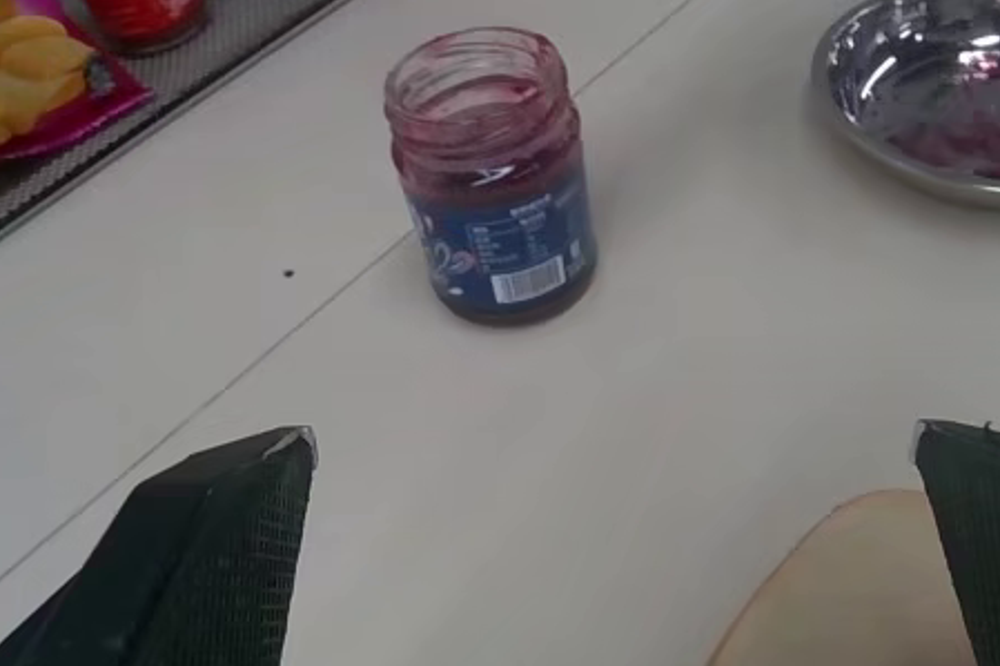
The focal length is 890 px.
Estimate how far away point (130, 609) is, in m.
0.063
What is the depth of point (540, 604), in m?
0.230
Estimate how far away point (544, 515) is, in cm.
24.7
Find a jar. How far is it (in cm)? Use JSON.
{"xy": [488, 170], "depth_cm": 24.7}
